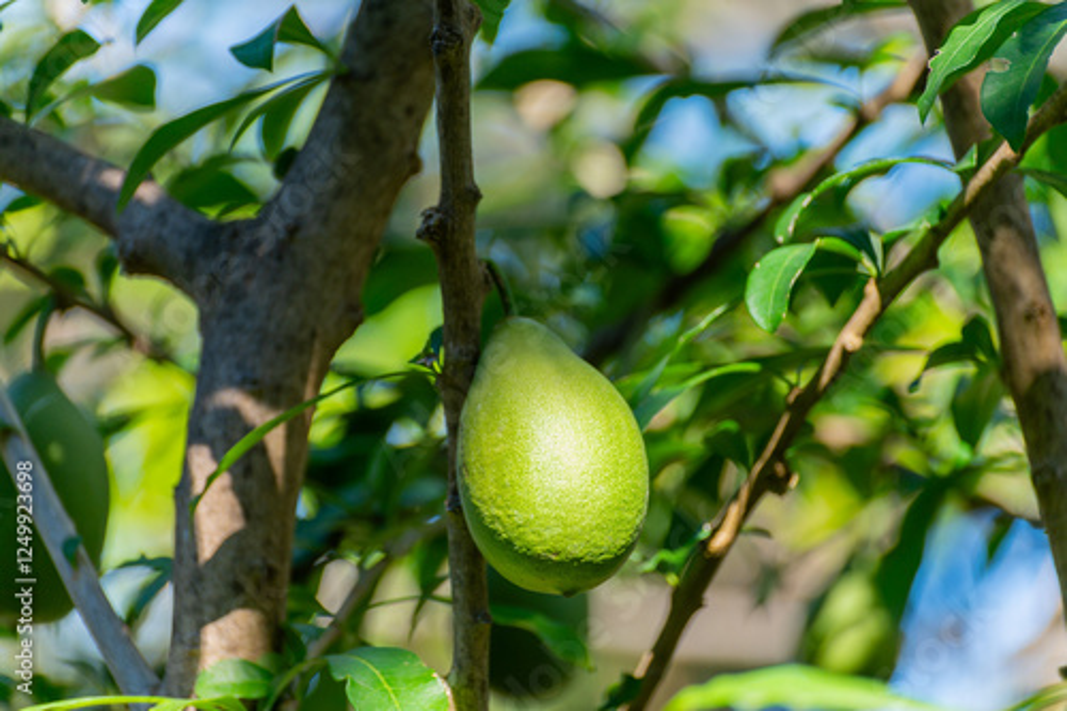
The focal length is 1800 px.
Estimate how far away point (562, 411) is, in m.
0.707
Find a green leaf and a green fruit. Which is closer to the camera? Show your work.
Green leaf: pixel (794, 692), depth: about 60.1 cm
Green fruit: pixel (549, 464), depth: about 69.5 cm
Compare the depths: 60.1 < 69.5
Closer to the camera: green leaf
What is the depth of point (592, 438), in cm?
70.1
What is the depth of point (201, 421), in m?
0.872
